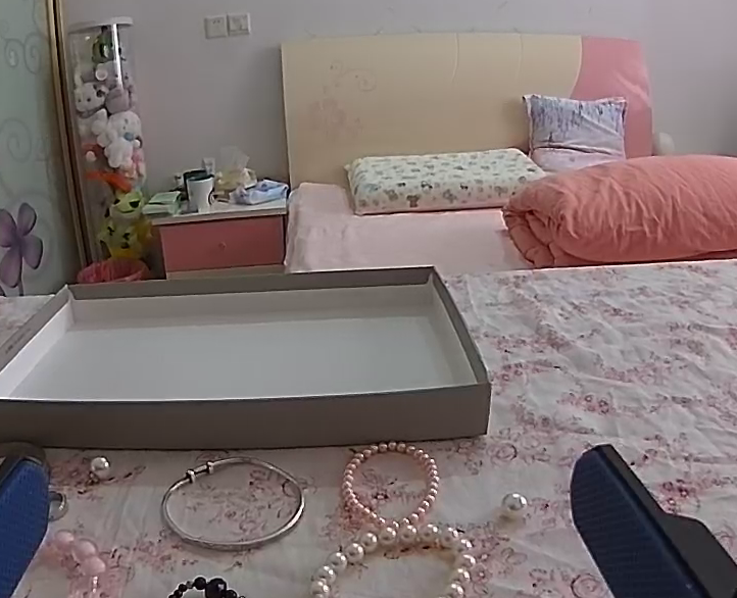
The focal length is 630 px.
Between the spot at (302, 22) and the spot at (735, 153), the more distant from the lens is the spot at (735, 153).
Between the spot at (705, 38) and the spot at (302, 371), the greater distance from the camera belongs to the spot at (705, 38).
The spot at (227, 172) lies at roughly 2.3 meters from the camera.
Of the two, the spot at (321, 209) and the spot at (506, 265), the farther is the spot at (321, 209).
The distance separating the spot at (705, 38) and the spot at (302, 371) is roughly 2.8 meters.
